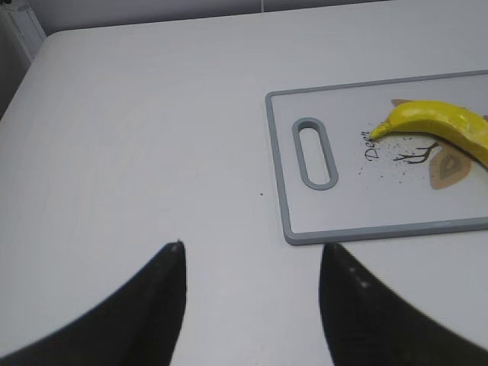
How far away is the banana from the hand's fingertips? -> 14.8 inches
